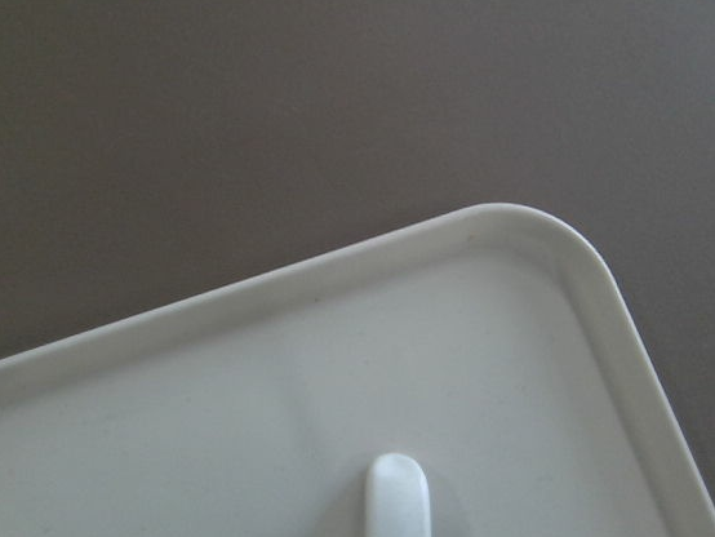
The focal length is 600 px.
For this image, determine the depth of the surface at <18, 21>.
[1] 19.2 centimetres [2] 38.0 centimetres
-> 1
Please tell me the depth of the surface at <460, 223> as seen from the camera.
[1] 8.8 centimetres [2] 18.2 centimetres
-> 2
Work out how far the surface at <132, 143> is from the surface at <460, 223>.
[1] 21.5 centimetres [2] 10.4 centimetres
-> 2
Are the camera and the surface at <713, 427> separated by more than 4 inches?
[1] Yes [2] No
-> 1
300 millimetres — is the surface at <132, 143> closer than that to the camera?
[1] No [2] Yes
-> 2
